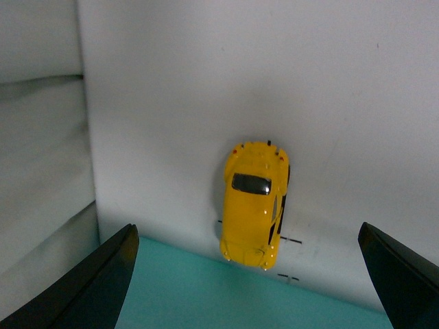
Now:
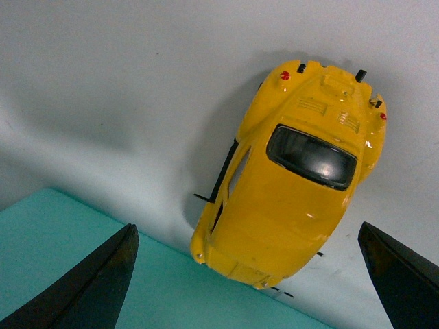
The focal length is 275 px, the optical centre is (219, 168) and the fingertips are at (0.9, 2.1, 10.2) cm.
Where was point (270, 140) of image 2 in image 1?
[232, 181]
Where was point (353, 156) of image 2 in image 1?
[268, 179]
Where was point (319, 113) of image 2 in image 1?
[250, 164]
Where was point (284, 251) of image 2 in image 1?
[254, 231]
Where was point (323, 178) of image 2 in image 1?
[257, 191]
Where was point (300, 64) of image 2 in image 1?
[241, 144]
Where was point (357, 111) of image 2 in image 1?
[267, 159]
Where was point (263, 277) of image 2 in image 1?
[261, 257]
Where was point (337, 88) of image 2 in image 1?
[257, 151]
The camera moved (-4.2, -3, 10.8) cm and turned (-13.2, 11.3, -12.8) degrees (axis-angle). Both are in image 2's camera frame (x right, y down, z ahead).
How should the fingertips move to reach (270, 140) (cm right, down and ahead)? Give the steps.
Same point in image 1: (232, 181)
Lens distortion: small
Without the rotation = (232, 181) rotated by (13.2, -11.3, 12.8) degrees = (181, 114)
Parallax in x = 181 - 270 = -89 px
Pixels from centre = 181 - 219 = -38 px
Depth = (focal length * move right - pixels from centre * move ahead) / parallax = (275 * (-4.2) - (-38) * 10.8) / (-89) = (-1155 - (-410.4)) / (-89) = -744.6 / (-89) = 8.4 cm
Right of the camera = (x - centre x) * depth / focal length = (270 - 219) * 8.4 / 275 = 1.6 cm
Down from the camera = (y - centre y) * depth / focal length = (140 - 168) * 8.4 / 275 = -0.9 cm
From the fingertips = (right, down, depth) - fingertips = (1.6, -0.9, 8.4) - (0.9, 2.1, 10.2) = (0.7, -3.0, -1.8) cm
If I closed now, would that point be between the fingertips? no
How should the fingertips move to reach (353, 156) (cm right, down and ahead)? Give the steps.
Same point in image 1: (268, 179)
Lens distortion: small
Without the rotation = (268, 179) rotated by (13.2, -11.3, 12.8) degrees = (217, 120)
Parallax in x = 217 - 353 = -136 px
Pixels from centre = 217 - 219 = -2 px
Depth = (focal length * move right - pixels from centre * move ahead) / parallax = (275 * (-4.2) - (-2) * 10.8) / (-136) = (-1155 - (-21.6)) / (-136) = -1133.4 / (-136) = 8.3 cm
Right of the camera = (x - centre x) * depth / focal length = (353 - 219) * 8.3 / 275 = 4.0 cm
Down from the camera = (y - centre y) * depth / focal length = (156 - 168) * 8.3 / 275 = -0.4 cm
From the fingertips = (right, down, depth) - fingertips = (4.0, -0.4, 8.3) - (0.9, 2.1, 10.2) = (3.1, -2.5, -1.9) cm
If I closed now, would that point be between the fingertips? no
